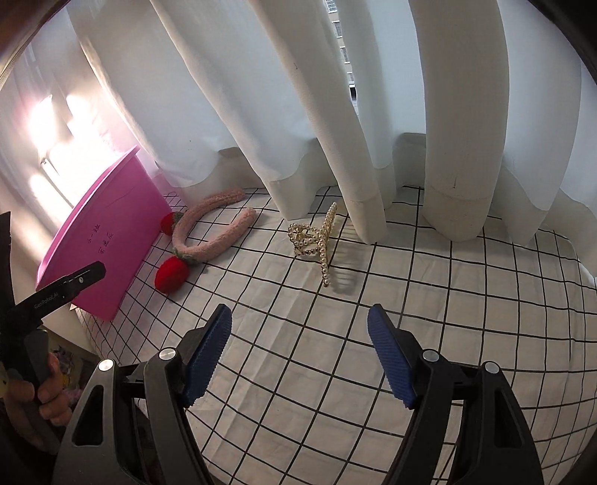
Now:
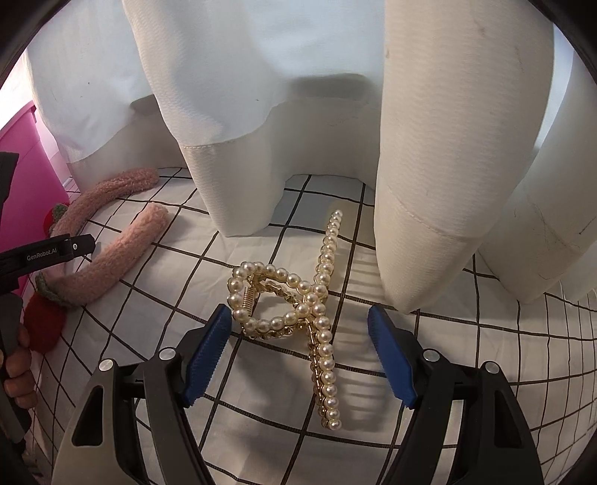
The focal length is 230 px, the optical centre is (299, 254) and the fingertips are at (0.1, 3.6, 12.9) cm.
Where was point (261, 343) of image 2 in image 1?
[302, 260]
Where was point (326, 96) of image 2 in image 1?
[324, 148]
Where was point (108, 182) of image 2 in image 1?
[211, 198]
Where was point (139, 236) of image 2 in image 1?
[242, 224]
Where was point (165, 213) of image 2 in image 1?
[255, 212]
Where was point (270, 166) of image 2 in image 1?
[305, 186]
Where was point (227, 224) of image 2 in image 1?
[287, 215]
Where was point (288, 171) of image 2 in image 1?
[316, 186]
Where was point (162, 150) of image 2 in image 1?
[243, 178]
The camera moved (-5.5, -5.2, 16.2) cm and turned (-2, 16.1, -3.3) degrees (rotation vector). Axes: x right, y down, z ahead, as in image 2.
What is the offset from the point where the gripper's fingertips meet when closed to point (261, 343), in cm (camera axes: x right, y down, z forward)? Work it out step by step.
Match in image 1: (302, 260)
Lens distortion: small
Without the rotation = (302, 260) rotated by (2, -16.1, 3.3) degrees = (236, 250)
Disparity in y = 250 - 343 = -93 px
Pixels from centre = 250 - 254 = -4 px
Depth = (focal length · move down - pixels from centre · move ahead) / disparity = (230 · (-5.2) - (-4) · 16.2) / (-93) = (-1196 - (-64.8)) / (-93) = -1131.2 / (-93) = 12.2 cm
Right of the camera ≈ -2.2 cm
Down from the camera ≈ 5.1 cm
Offset = (right, down, depth) - fingertips = (-2.2, 5.1, 12.2) - (0.1, 3.6, 12.9) = (-2.3, 1.5, -0.7) cm
Between the fingers? maybe
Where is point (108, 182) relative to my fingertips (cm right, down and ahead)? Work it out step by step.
Match in image 1: (211, 198)
Lens distortion: too large to triangulate
Estimated depth ≈ 17.7 cm
Right of the camera ≈ -21.0 cm
Down from the camera ≈ -7.9 cm
Offset = (right, down, depth) - fingertips = (-21.0, -7.9, 17.7) - (0.1, 3.6, 12.9) = (-21.1, -11.5, 4.8) cm
Between the fingers? no
